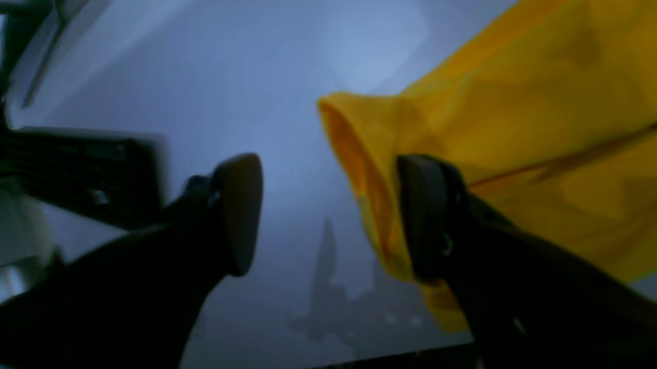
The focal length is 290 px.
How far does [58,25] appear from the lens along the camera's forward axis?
0.403m

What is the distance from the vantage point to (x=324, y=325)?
27.6 centimetres

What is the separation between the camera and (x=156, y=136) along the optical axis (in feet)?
1.134

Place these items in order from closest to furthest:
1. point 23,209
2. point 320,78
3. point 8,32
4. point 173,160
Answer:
point 320,78 < point 173,160 < point 8,32 < point 23,209

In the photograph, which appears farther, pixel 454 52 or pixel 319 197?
pixel 319 197

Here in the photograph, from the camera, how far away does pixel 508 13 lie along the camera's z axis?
0.159m

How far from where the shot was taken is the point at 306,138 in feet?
0.805

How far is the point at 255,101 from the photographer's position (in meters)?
0.264

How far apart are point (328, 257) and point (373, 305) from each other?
56 millimetres

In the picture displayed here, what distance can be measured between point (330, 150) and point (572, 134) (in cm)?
15.3

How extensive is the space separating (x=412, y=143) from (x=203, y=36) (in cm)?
23.4

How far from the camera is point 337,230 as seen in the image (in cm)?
24.8

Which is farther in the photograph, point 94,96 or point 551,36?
point 94,96

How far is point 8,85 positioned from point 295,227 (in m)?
0.668

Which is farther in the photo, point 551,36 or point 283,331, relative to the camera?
point 283,331

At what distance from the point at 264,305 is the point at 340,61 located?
0.253 m

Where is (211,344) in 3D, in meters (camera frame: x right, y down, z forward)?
(-0.151, 0.207, 0.376)

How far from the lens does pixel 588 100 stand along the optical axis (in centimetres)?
13.6

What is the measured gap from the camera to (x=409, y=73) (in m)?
0.195

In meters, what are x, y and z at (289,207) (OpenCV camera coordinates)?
(-0.036, 0.021, 0.268)

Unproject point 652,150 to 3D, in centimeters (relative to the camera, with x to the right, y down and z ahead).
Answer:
(15.4, -1.6, 13.2)

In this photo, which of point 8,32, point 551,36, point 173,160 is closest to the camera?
point 551,36

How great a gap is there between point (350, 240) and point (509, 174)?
130 millimetres
